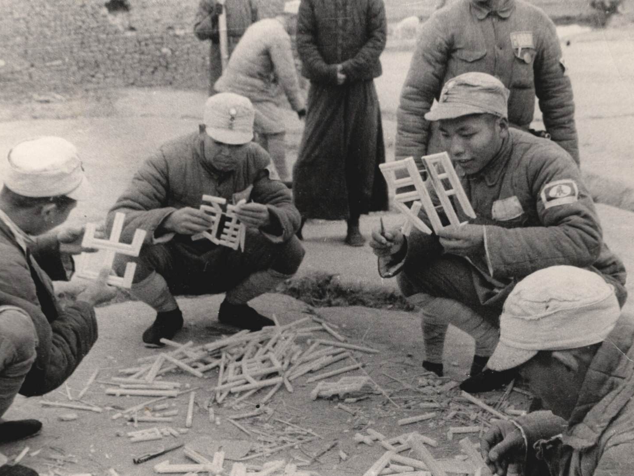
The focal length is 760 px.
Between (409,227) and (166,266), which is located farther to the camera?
(166,266)

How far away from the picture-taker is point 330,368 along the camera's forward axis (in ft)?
14.3

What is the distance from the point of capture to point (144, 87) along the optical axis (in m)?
10.6

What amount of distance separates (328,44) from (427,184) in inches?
104

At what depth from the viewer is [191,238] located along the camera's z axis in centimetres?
466

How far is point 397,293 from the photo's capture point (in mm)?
5436

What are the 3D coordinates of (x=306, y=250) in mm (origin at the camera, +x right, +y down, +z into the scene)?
(-83, 105, 6344)

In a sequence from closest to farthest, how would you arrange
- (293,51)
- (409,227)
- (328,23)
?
1. (409,227)
2. (328,23)
3. (293,51)

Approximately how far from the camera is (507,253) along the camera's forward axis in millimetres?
3486

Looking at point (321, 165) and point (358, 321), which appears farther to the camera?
point (321, 165)

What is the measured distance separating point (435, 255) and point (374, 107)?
267 centimetres

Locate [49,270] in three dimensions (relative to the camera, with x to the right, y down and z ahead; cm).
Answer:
(-137, 17, 391)

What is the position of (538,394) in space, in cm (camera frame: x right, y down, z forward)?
(70, 50, 241)

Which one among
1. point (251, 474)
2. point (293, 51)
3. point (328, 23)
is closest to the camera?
point (251, 474)

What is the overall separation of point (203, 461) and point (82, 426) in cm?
73

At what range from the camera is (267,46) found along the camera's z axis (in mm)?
6712

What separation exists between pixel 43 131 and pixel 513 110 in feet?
13.8

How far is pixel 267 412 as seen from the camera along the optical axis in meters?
3.87

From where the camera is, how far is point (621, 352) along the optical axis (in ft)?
7.28

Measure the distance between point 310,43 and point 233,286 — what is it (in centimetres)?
236

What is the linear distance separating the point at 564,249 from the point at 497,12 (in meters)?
1.76

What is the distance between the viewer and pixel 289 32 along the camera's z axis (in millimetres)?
9884

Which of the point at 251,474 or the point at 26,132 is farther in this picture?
the point at 26,132
